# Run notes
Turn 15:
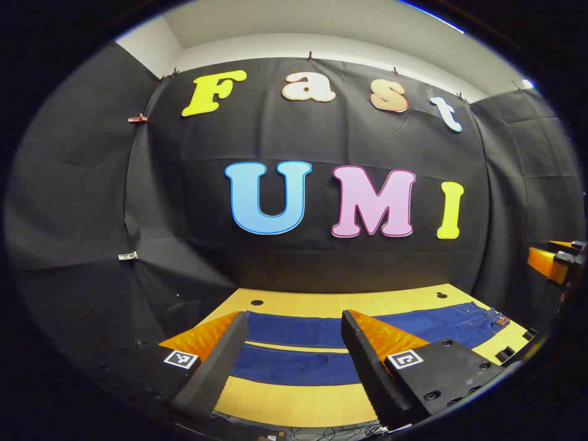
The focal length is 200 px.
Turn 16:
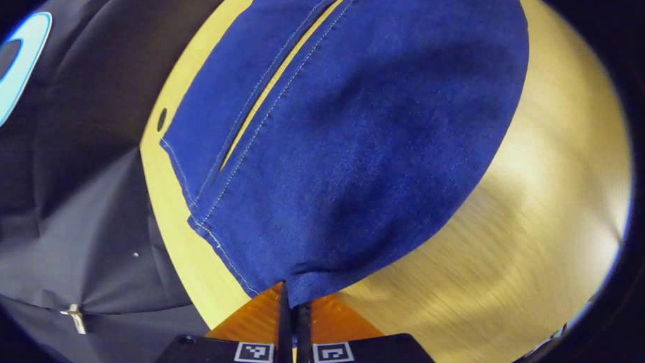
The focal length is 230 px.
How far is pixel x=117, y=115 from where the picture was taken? Pixel x=117, y=115 sits about 320mm away.
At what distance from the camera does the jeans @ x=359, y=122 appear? About 119mm from the camera.
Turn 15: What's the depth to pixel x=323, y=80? About 644mm.
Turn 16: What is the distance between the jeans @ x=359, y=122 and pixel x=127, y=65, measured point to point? Straight line: 493mm.
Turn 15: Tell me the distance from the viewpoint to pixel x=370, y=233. Pixel x=370, y=233 sits about 726mm away.
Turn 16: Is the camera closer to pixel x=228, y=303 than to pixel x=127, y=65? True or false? True
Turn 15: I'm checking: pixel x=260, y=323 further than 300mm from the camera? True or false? True
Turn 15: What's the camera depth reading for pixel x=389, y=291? I'd say 817mm.
